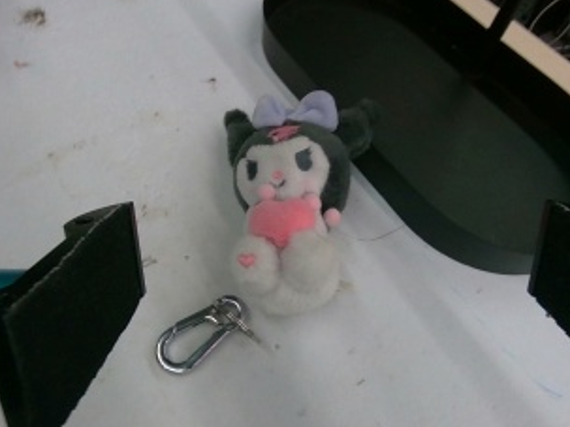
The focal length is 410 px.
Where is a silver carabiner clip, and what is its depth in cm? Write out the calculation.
Position in the image: (226, 313)
Opposite edges: (157, 354), (245, 316)
Size in pixels = √((245 − 157)² + (354 − 316)²) = 96 px
Actual size ≈ 4.5 cm
Depth = focal length × actual size / size in pixels = 410 × 4.5 / 96 = 19.2 cm
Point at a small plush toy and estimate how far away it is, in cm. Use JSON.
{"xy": [292, 149], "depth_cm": 20.2}
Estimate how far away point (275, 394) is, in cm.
19.4
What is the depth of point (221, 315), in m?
0.207
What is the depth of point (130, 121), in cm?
27.1
